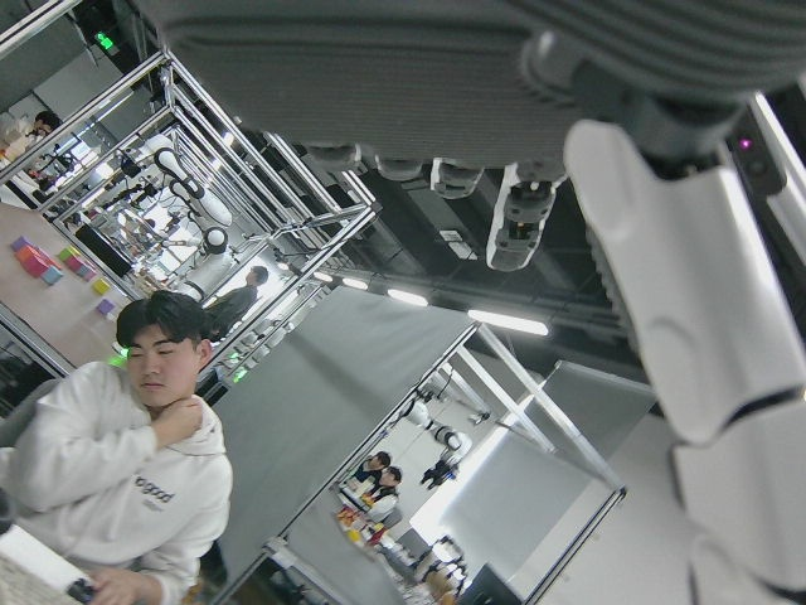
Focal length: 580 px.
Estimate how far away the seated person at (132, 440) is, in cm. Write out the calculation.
Physical span ≈ 53.0 cm
Edge pixels: (65, 378), (225, 528)
Span in the image = √((225 - 65)² + (528 - 378)²) = 219 px
Depth = focal length · physical span / span in the image = 580 · 53.0 / 219 = 140.4 cm
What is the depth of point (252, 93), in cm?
9.4
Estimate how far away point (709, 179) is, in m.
0.074
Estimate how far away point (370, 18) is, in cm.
7.7
